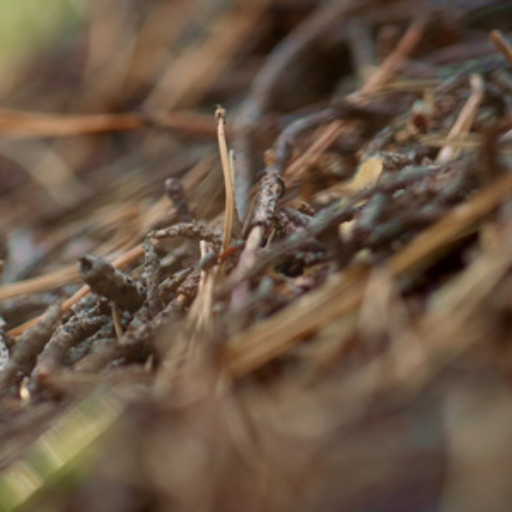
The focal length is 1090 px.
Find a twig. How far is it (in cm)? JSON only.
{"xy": [226, 181], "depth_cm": 19.8}
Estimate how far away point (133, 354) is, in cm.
17.3
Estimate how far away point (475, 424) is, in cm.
13.8
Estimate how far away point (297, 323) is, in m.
0.160
